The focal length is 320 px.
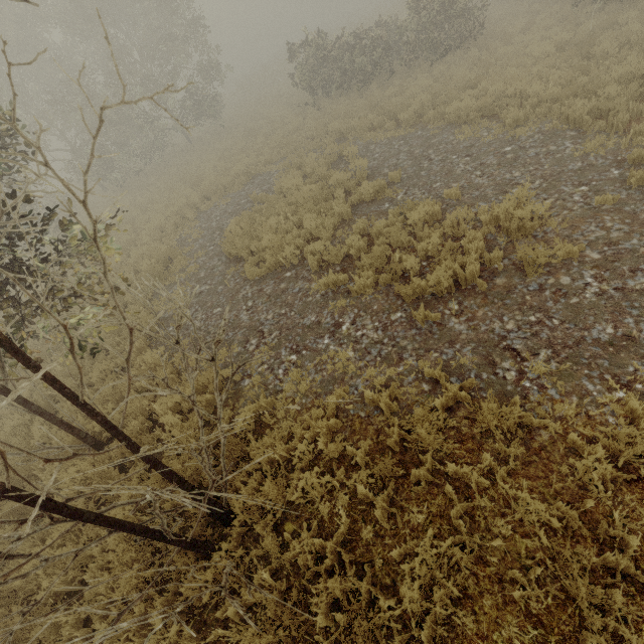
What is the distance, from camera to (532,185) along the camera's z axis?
750 cm

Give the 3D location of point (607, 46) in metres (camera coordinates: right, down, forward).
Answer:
(8.73, -8.43, 9.86)

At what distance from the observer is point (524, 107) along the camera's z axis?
32.8 ft

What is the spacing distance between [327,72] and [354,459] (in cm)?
2166

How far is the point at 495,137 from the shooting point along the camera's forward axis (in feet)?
31.7

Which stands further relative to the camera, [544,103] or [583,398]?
[544,103]

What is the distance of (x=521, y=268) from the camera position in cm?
569

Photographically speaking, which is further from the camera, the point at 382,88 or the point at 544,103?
the point at 382,88

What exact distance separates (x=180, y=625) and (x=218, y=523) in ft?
3.68

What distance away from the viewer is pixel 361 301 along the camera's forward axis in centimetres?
694

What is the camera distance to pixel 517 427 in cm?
421

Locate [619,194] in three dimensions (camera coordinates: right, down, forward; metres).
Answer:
(5.60, -2.40, 6.07)

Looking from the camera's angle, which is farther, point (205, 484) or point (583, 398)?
point (205, 484)

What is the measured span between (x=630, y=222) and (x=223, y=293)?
911cm

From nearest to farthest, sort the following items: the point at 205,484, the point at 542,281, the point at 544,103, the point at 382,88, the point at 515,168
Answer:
the point at 205,484 → the point at 542,281 → the point at 515,168 → the point at 544,103 → the point at 382,88

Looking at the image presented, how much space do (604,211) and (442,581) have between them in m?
6.97

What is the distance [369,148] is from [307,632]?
46.1ft

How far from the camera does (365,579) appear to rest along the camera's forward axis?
3.49m

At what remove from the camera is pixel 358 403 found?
17.4ft

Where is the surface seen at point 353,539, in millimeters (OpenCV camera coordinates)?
(396, 2719, 4020)

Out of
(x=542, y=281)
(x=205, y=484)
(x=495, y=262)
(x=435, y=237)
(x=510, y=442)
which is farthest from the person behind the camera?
(x=435, y=237)

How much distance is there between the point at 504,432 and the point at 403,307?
9.45 feet
